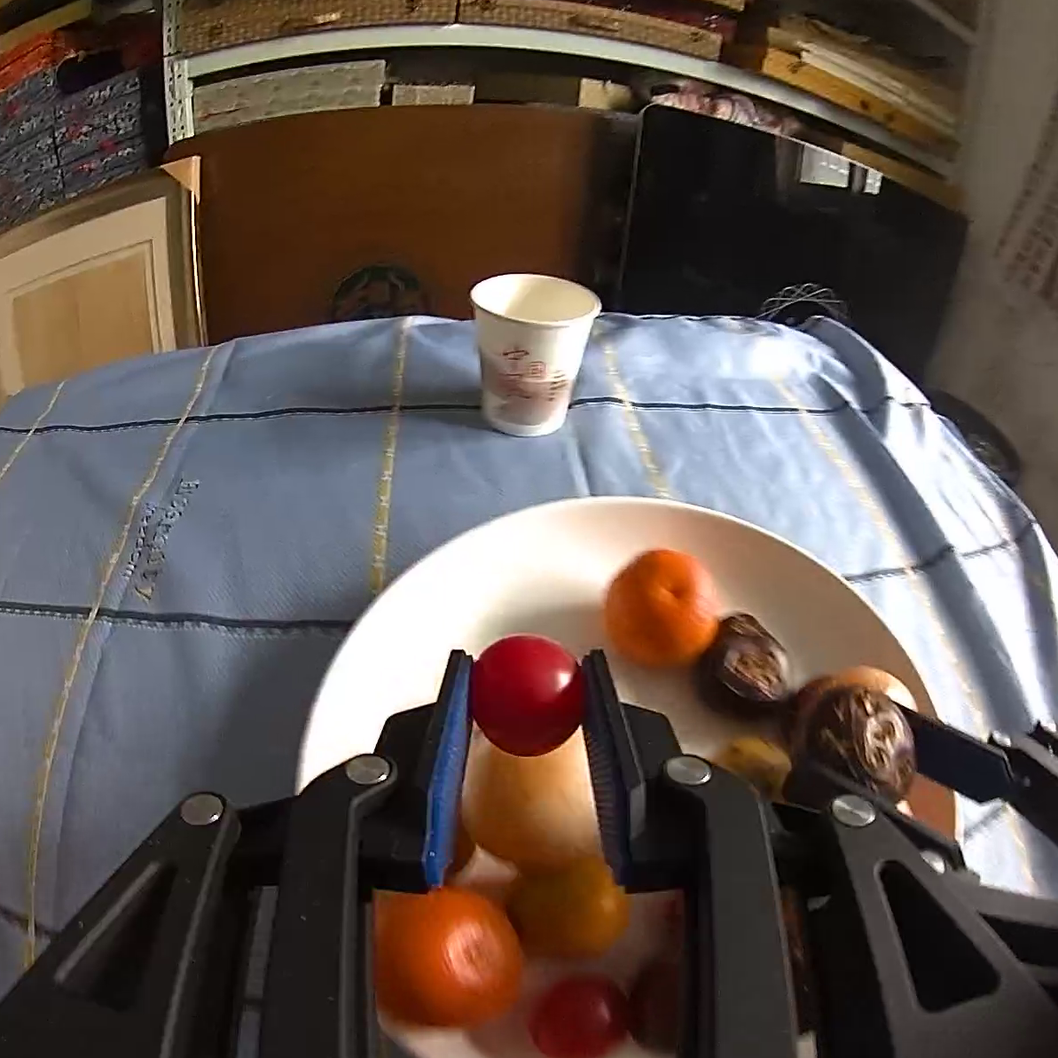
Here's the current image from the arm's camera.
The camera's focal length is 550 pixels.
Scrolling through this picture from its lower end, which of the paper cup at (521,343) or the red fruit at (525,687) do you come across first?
the red fruit
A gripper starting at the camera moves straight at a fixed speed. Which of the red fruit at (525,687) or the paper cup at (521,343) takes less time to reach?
the red fruit
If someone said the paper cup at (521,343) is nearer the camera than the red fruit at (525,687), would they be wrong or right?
wrong
